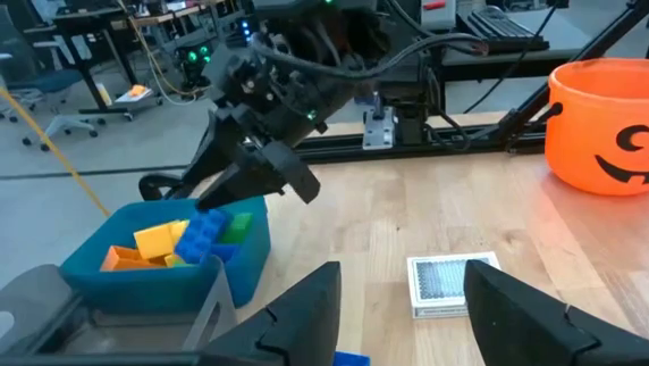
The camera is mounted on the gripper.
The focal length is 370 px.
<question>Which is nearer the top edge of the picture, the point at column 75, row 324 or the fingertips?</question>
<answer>the fingertips</answer>
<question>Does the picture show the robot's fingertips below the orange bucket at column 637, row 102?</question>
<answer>yes</answer>
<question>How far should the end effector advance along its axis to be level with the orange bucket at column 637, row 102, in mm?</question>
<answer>298 millimeters</answer>
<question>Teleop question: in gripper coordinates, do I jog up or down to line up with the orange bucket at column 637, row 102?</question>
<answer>up</answer>
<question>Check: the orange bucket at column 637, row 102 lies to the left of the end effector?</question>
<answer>no</answer>
